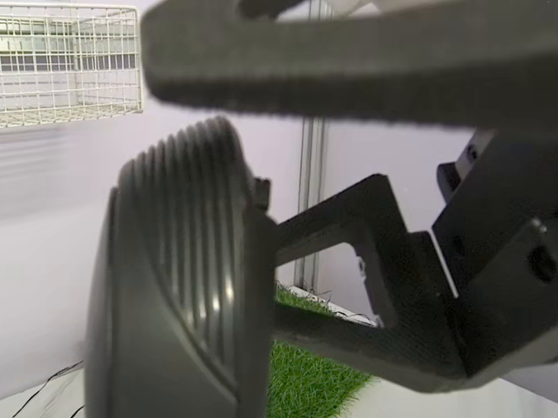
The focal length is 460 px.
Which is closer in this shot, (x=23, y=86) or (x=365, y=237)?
(x=365, y=237)

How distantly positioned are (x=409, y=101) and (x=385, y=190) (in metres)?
0.112

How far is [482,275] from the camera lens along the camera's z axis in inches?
5.25

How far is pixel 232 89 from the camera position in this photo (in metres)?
0.064

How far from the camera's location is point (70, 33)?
0.478 m

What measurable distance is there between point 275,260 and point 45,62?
1.654ft

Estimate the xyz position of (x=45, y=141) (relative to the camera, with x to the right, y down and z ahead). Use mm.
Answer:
(-275, -76, 504)

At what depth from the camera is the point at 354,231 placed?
0.168 m

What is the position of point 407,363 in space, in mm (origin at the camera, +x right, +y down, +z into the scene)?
(35, 42, 144)

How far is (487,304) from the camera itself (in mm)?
132

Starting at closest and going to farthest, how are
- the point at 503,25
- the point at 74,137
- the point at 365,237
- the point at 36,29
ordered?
1. the point at 503,25
2. the point at 365,237
3. the point at 36,29
4. the point at 74,137

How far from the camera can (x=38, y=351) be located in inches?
21.15

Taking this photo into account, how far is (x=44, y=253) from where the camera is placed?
1.720 ft

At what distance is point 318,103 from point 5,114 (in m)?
0.488

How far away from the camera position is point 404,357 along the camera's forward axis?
0.144 meters

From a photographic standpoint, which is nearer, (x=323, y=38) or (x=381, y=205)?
(x=323, y=38)

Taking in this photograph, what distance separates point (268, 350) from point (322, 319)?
8.5cm

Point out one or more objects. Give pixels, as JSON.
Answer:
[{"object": "black oval mouse", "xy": [176, 359]}]
